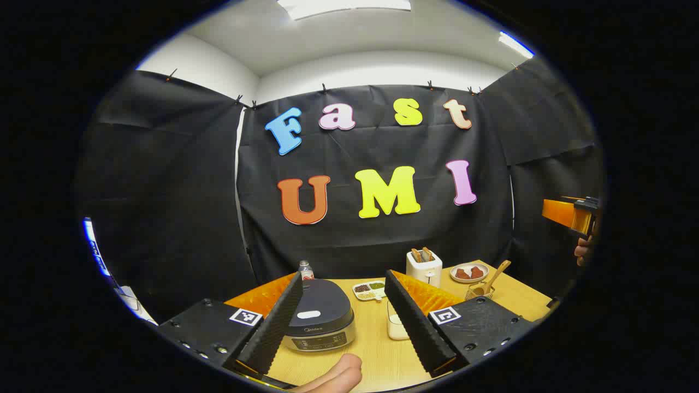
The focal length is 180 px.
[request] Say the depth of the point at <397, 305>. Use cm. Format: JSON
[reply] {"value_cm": 10.0}
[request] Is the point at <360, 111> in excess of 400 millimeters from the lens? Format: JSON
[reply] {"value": true}
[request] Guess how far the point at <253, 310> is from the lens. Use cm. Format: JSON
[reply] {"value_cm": 7.1}
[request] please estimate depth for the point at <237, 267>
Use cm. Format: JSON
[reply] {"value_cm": 78.9}
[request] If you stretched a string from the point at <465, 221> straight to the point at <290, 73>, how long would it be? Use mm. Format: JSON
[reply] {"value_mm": 1819}
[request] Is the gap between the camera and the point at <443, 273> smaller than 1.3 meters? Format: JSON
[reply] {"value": true}
